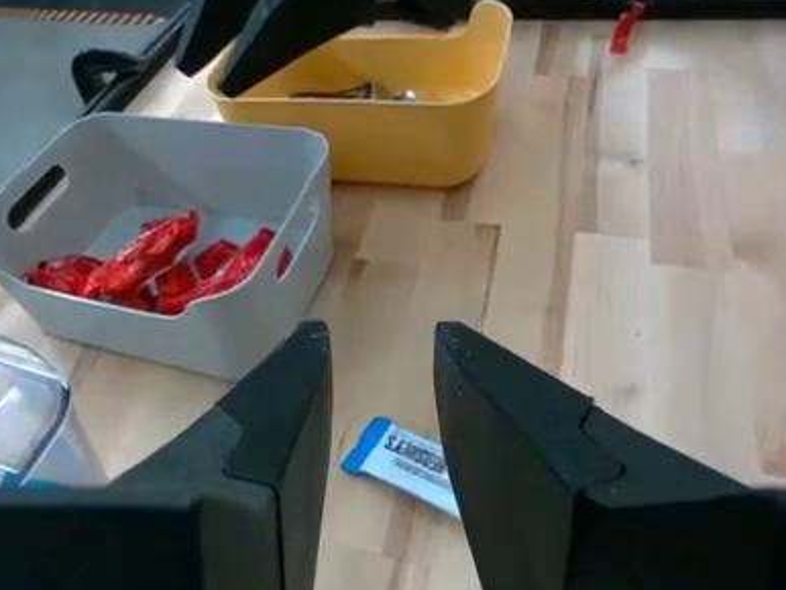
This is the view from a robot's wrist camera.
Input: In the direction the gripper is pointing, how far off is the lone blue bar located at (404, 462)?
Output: 15.7 centimetres.
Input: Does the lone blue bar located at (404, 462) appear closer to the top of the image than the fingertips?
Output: No.
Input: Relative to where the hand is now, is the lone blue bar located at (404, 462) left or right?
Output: Right.
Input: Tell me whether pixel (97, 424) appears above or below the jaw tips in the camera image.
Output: Below.
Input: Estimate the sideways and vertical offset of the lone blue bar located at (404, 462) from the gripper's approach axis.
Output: Right 2.7 centimetres; down 15.1 centimetres.
